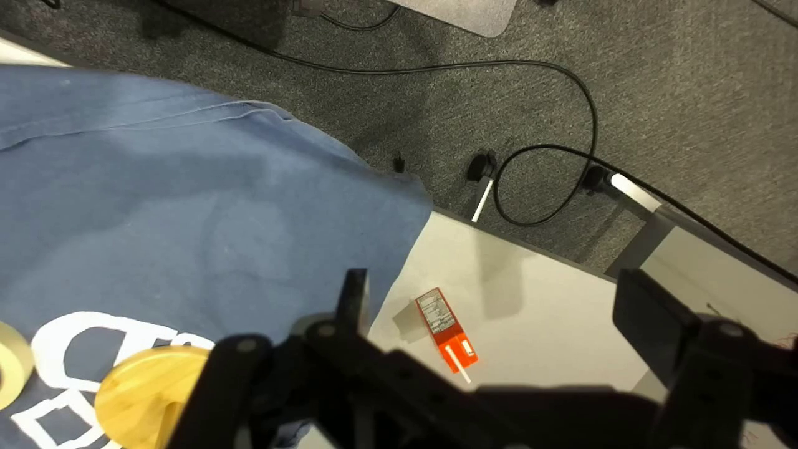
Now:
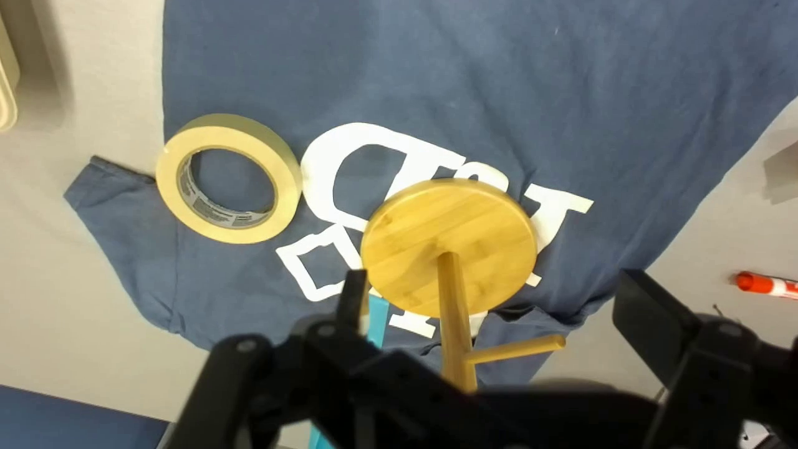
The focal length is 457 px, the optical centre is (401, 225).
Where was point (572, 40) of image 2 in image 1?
[239, 254]
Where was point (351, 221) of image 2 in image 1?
[85, 384]
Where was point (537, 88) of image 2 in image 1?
[222, 283]
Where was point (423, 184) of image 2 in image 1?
[145, 352]
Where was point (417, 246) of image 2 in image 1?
[145, 401]
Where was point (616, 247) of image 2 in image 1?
hidden
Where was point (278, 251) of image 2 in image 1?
[13, 417]
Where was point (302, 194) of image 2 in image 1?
[33, 369]
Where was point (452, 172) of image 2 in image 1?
[169, 341]
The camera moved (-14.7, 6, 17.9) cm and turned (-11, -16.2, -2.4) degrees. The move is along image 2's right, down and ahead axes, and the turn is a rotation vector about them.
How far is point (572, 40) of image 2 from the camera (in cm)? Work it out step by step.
Match in image 1: (239, 254)
Lens distortion: small
With the camera's turn undone = (239, 254) rotated by (11, 16.2, 2.4) degrees = (375, 162)
Shift in x = 375 − 572 = -197 px
Pixels from centre = 375 − 401 = -26 px
Depth = (focal length × move right − pixels from centre × move ahead) / shift = (457 × (-14.7) − (-26) × 17.9) / (-197) = (-6717.9 − (-465.4)) / (-197) = -6252.5 / (-197) = 31.7 cm
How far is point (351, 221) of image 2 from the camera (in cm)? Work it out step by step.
Match in image 1: (85, 384)
Lens distortion: small
With the camera's turn undone = (85, 384) rotated by (11, 16.2, 2.4) degrees = (253, 268)
Shift in x = 253 − 351 = -98 px
Pixels from centre = 253 − 401 = -148 px
Depth = (focal length × move right − pixels from centre × move ahead) / shift = (457 × (-14.7) − (-148) × 17.9) / (-98) = (-6717.9 − (-2649.2)) / (-98) = -4068.7 / (-98) = 41.5 cm
